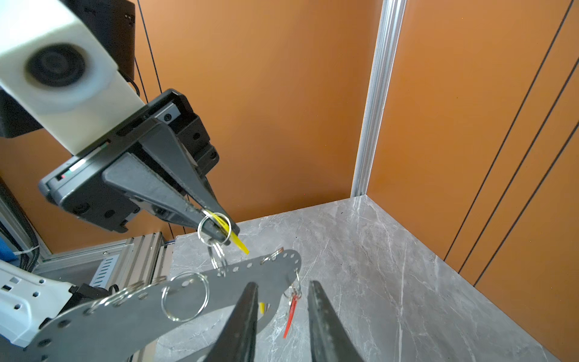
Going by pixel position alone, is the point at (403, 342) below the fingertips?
yes
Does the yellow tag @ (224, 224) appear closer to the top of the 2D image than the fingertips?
yes
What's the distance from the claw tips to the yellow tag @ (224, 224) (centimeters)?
5.0
